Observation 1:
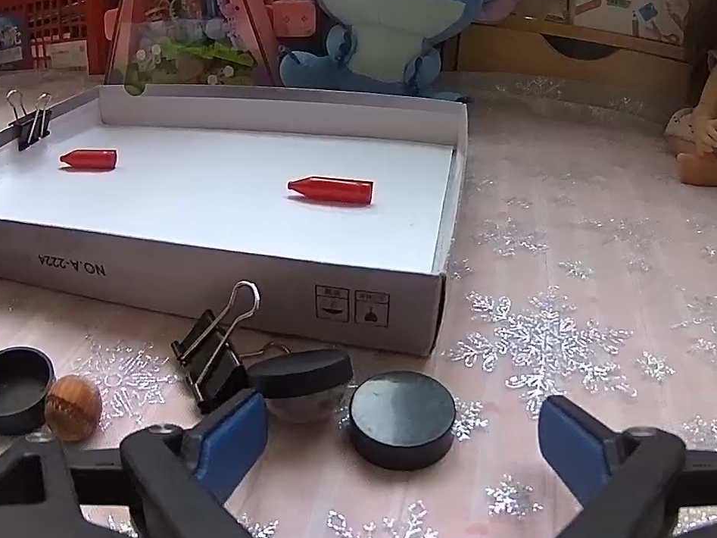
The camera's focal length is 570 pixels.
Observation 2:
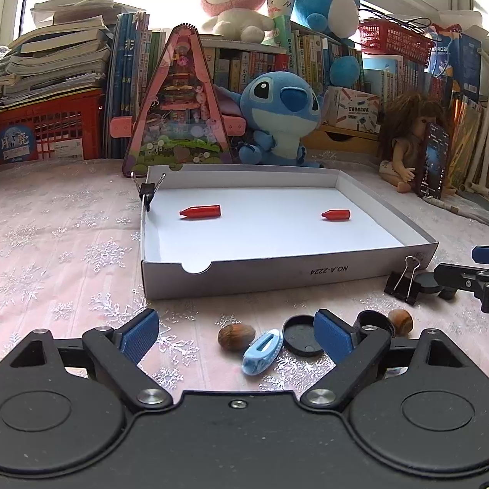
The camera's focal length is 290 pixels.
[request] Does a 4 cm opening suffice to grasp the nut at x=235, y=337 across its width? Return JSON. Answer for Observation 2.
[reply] {"answer": true}
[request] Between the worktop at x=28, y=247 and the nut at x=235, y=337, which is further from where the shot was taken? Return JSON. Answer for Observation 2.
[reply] {"answer": "worktop"}
